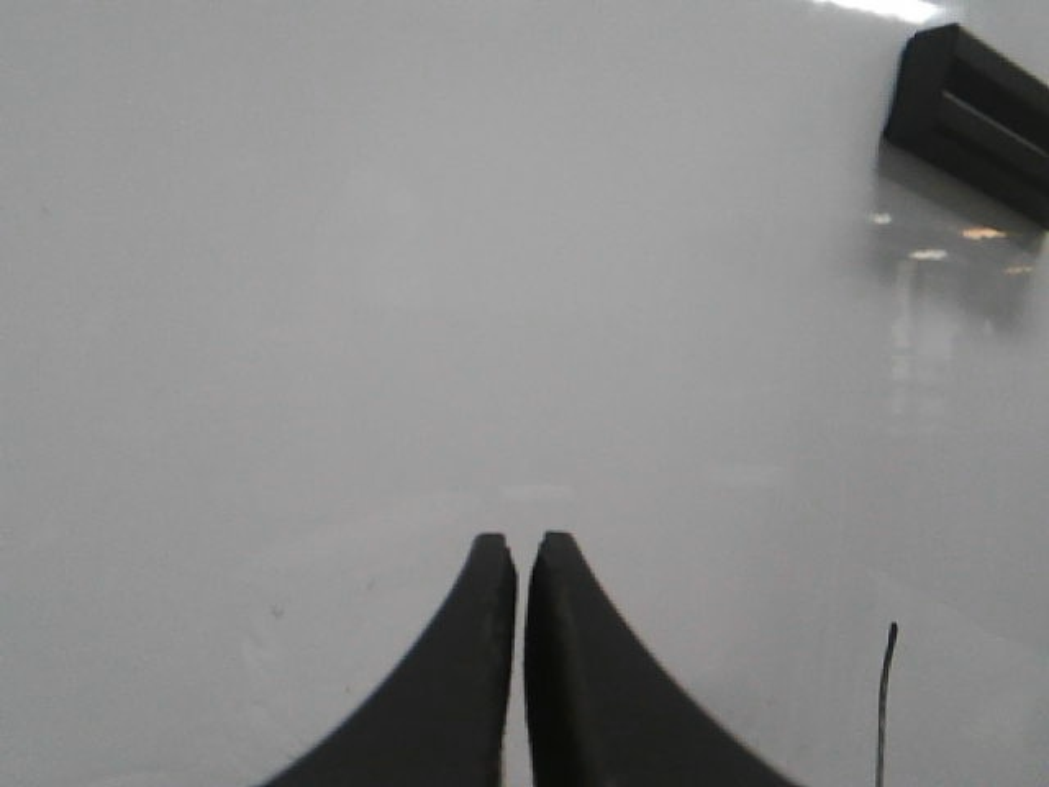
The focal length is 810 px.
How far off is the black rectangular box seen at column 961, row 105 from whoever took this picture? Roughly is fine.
371 millimetres

